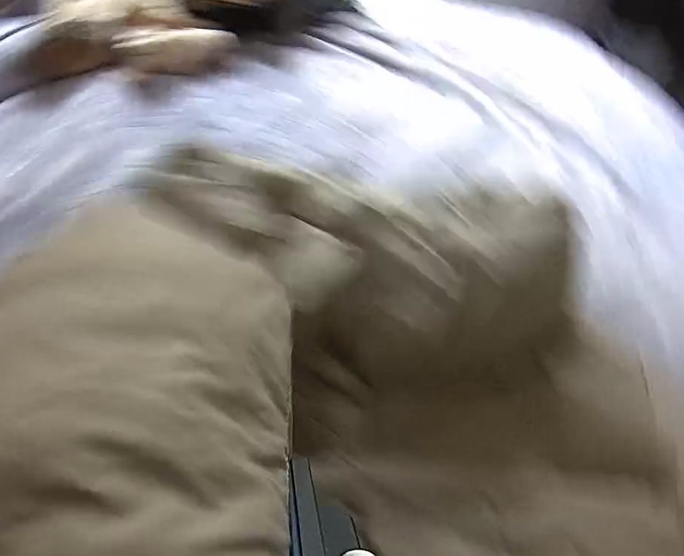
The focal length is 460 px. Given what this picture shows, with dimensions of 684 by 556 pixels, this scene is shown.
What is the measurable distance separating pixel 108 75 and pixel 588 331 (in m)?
0.624

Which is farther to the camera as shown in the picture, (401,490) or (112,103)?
(112,103)

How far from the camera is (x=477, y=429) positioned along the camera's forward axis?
0.677 feet

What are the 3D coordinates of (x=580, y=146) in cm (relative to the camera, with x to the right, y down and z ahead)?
(31.5, -18.2, 53.1)

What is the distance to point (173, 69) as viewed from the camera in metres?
0.524

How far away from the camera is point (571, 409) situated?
208 mm

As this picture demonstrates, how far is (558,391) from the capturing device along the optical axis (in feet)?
0.709

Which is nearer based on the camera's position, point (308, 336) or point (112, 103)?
point (308, 336)

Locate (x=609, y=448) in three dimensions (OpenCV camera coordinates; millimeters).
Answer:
(140, 77, 195)

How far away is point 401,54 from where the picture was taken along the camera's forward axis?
2.081ft

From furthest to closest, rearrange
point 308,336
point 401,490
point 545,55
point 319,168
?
point 545,55, point 319,168, point 308,336, point 401,490

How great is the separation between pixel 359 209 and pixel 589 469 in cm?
17.3

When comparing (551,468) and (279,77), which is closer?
(551,468)

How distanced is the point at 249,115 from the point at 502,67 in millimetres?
477

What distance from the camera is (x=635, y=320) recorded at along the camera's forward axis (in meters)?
0.314

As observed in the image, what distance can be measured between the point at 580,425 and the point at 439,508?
0.087 m

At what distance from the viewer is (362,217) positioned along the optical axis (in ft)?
0.760

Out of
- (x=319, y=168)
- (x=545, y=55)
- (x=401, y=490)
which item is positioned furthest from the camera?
(x=545, y=55)

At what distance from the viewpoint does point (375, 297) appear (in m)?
0.218

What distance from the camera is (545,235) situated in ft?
0.761

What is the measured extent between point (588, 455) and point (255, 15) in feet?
2.248

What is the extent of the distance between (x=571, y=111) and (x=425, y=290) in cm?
57.6

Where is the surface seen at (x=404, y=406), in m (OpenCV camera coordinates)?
(0.030, 0.060, 0.213)
